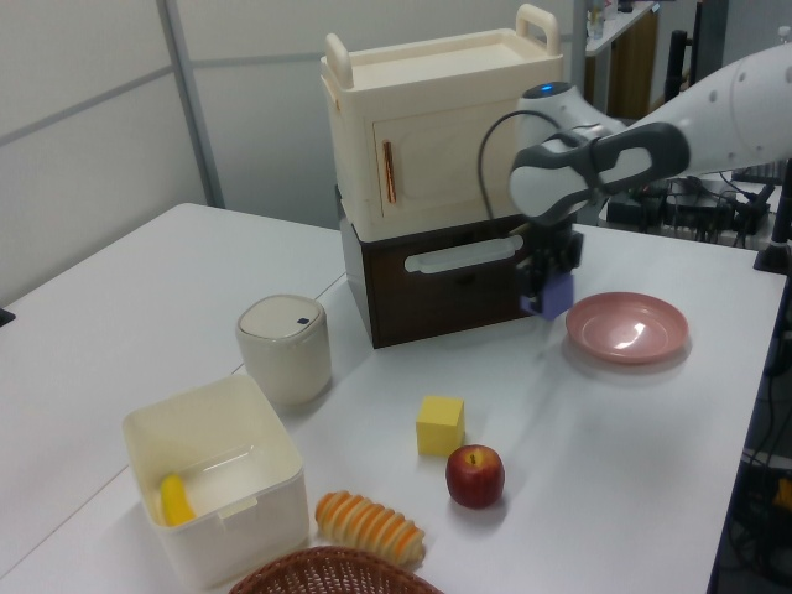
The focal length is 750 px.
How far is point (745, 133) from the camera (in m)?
0.733
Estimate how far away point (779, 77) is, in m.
0.694
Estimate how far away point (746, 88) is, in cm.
72.1
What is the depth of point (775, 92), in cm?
69.6
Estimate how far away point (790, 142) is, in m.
0.713
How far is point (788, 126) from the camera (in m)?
0.699
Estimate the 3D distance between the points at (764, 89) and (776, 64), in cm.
2.4
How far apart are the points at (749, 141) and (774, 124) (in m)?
0.033
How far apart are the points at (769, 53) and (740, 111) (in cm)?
5.9
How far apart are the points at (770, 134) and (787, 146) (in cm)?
2.1
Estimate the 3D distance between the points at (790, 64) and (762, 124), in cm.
5.6
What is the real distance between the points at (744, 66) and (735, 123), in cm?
5.6
